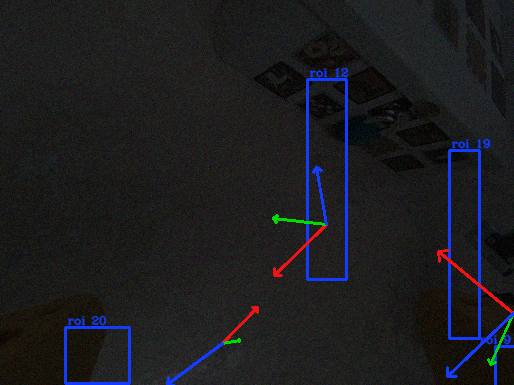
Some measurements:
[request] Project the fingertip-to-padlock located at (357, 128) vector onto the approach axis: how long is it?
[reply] 15.6 centimetres
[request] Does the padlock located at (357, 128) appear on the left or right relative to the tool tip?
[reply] right
